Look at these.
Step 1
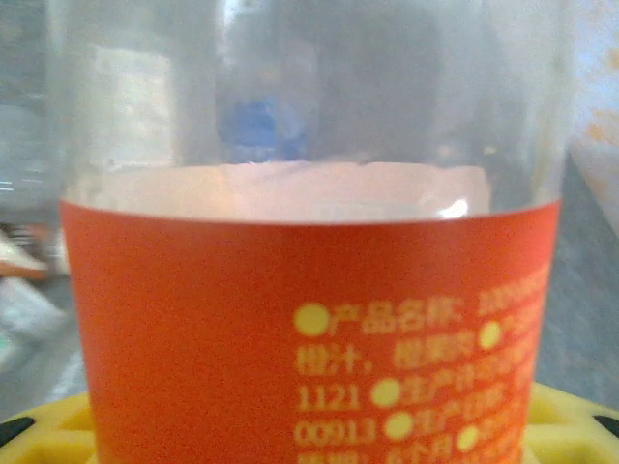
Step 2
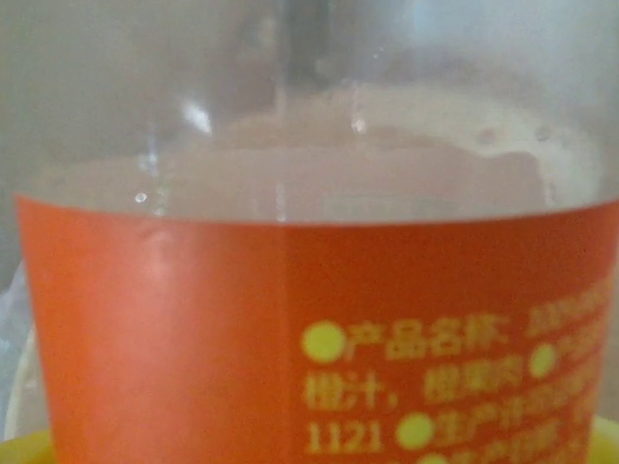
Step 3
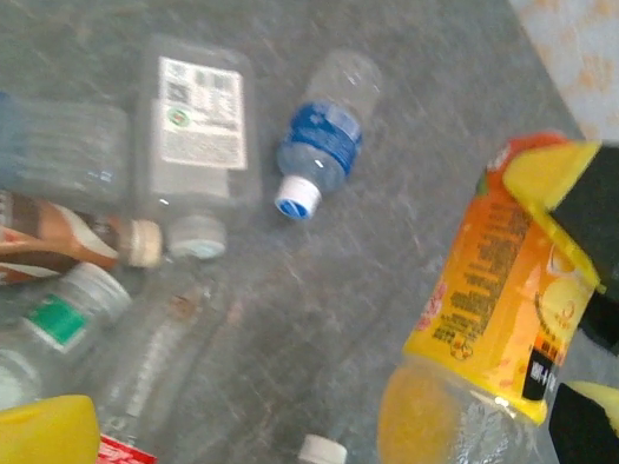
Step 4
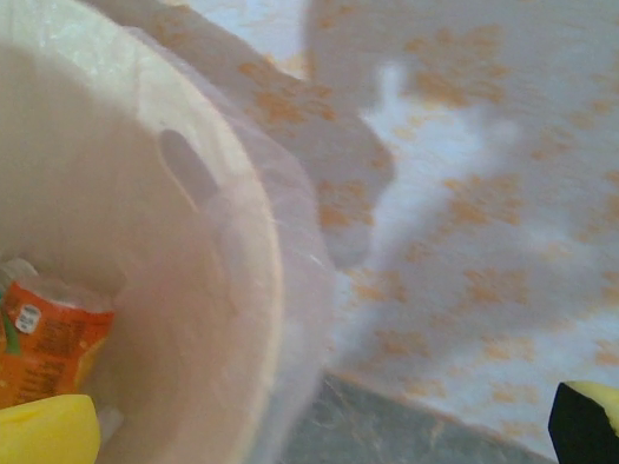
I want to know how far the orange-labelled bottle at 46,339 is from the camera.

Around 26.2 centimetres.

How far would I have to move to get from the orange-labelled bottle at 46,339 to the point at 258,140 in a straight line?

Around 17.1 centimetres.

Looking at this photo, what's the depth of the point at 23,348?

Around 26.1 centimetres.

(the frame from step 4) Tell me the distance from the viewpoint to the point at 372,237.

Around 34.5 centimetres.

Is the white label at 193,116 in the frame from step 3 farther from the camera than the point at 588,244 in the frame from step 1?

Nope.

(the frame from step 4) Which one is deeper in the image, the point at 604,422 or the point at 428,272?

The point at 428,272.

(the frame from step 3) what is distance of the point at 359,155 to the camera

Around 45.6 centimetres.

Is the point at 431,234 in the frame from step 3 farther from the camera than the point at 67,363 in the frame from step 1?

Yep.

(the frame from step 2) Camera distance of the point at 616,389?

Around 19.7 centimetres.

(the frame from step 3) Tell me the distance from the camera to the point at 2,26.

Around 35.3 centimetres.

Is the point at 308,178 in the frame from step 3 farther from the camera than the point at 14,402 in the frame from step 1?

Yep.

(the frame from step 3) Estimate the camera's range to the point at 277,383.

Around 34.7 centimetres.

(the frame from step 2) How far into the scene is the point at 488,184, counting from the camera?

Around 20.9 centimetres.

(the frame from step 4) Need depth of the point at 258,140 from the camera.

Around 20.8 centimetres.

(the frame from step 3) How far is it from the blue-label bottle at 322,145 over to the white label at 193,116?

Around 9.8 centimetres.

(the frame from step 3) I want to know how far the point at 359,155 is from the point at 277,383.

Around 22.9 centimetres.

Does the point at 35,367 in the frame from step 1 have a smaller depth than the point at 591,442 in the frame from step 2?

Nope.

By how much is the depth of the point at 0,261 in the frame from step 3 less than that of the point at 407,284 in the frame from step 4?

11.9 centimetres.

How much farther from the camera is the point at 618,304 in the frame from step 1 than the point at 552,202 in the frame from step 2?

26.4 centimetres.

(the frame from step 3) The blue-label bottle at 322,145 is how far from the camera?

Around 36.1 centimetres.

